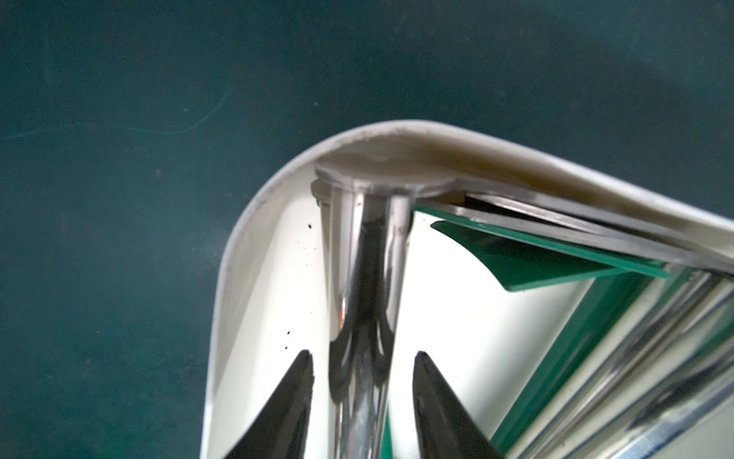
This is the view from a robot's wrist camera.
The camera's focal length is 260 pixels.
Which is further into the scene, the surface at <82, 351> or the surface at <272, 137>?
the surface at <82, 351>
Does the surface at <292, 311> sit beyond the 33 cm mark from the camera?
no
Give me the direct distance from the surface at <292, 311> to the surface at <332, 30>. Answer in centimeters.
14.4 cm
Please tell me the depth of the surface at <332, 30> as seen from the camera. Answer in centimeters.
11.9 cm
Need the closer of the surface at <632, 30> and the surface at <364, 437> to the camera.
the surface at <364, 437>
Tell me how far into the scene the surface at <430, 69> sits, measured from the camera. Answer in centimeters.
12.7 cm
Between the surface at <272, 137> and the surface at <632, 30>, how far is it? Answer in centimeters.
18.9 cm
